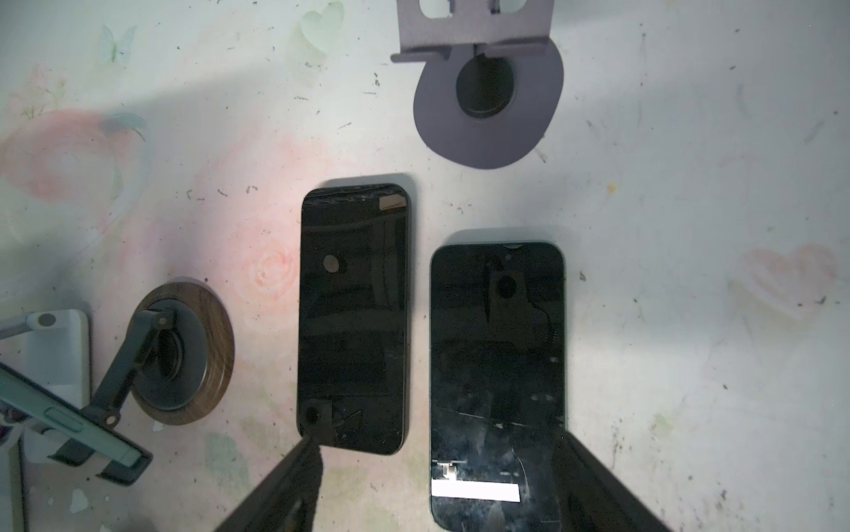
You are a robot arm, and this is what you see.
Query: Which way, right or left, would the flat phone at (497, 350) travel in the picture if someone kicked it straight at the cracked phone at (352, 318)?
Result: left
Query: Relative to the gripper in the camera image, which side does the cracked phone at (352, 318) leave unoccupied, left or right?
Result: right
